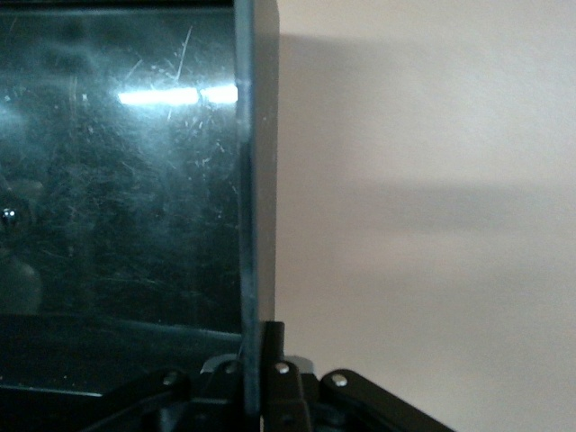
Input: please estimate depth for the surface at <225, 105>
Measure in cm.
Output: 17.8 cm from the camera.
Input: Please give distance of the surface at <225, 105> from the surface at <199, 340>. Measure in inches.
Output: 5.6 in or so.
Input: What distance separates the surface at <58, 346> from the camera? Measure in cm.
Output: It's roughly 22.5 cm from the lens.
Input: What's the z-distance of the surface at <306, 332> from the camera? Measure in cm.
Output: The depth is 24.6 cm.
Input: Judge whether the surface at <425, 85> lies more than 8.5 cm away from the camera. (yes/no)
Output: yes
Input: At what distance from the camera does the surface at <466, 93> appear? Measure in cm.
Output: Estimated at 21.1 cm.
